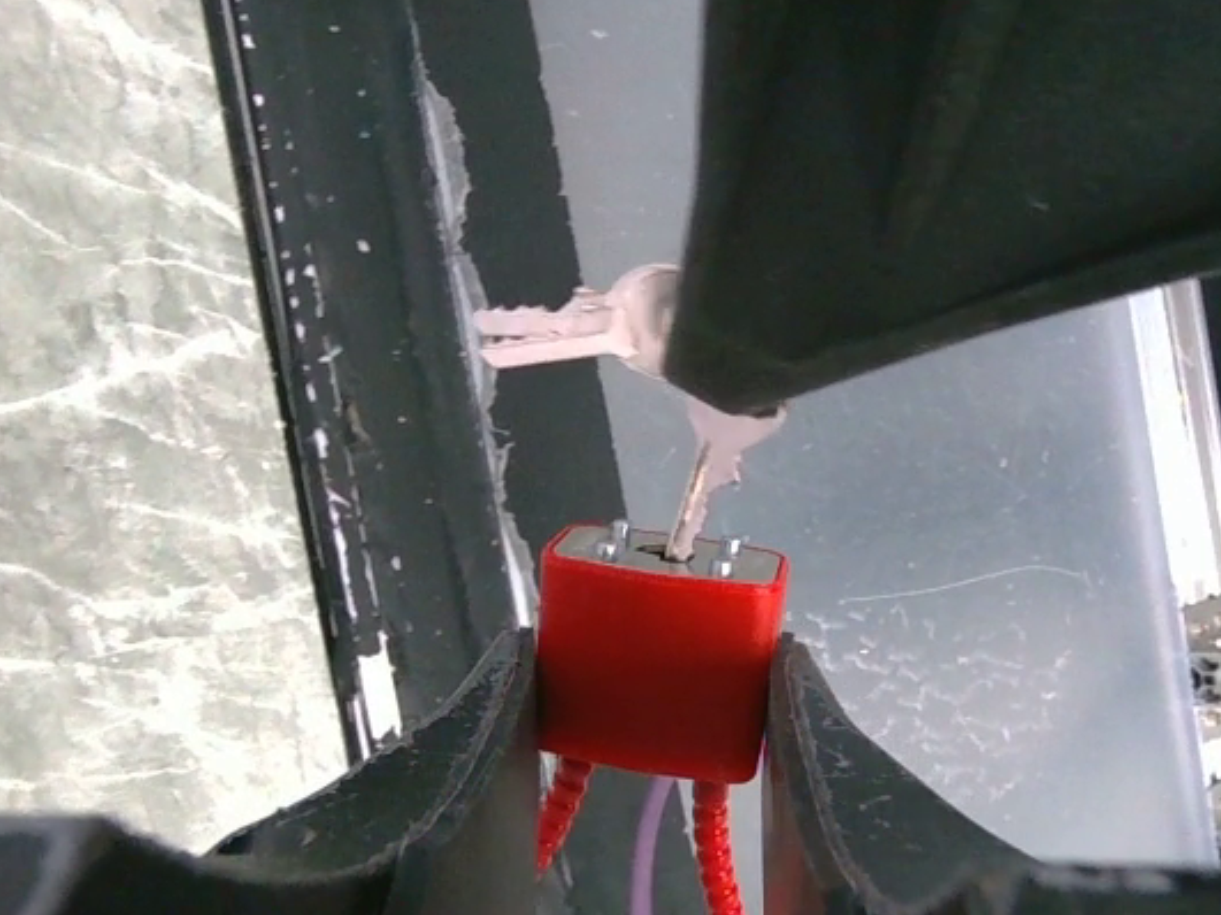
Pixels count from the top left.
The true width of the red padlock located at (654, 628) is 0.032 meters.
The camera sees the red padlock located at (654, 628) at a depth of 0.131 meters.
